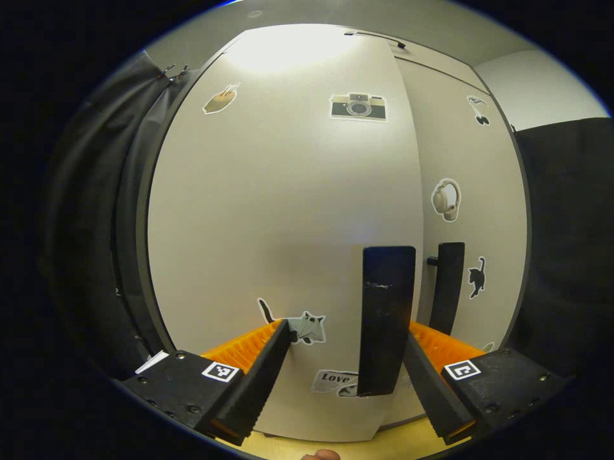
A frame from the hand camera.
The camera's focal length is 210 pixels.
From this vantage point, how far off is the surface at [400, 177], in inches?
5.1 in
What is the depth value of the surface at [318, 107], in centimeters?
14.2 cm
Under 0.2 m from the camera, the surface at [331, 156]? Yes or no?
yes
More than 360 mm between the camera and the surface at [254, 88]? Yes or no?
no
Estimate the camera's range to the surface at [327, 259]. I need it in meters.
0.133 m
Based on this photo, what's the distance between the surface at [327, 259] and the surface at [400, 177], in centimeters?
8.4 cm
